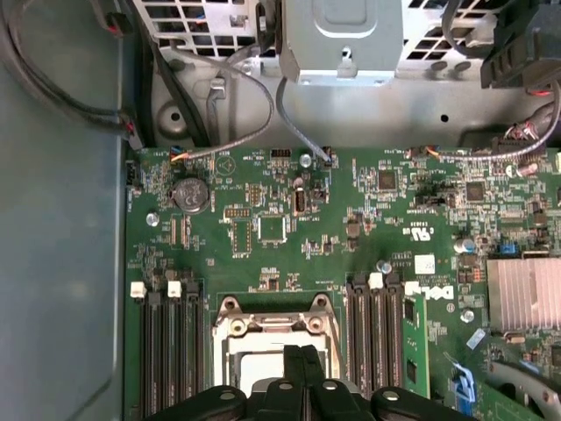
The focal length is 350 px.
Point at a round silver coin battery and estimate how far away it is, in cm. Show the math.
Location: (191, 196)
Endpoints: (178, 180), (205, 207)
Span in pixels = √((205 - 178)² + (207 - 180)²) = 38 px
Real span ≈ 2.3 cm
Distance = focal length · real span / span in pixels = 350 · 2.3 / 38 = 21.2 cm
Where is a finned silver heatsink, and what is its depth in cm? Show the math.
Location: (524, 294)
Endpoints: (523, 258), (526, 330)
Span in pixels = √((526 - 523)² + (330 - 258)²) = 72 px
Real span ≈ 4.3 cm
Distance = focal length · real span / span in pixels = 350 · 4.3 / 72 = 20.9 cm
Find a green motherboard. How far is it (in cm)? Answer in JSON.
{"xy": [289, 219], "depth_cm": 21.6}
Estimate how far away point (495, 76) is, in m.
0.173
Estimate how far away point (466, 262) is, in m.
0.216
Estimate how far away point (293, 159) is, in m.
0.218
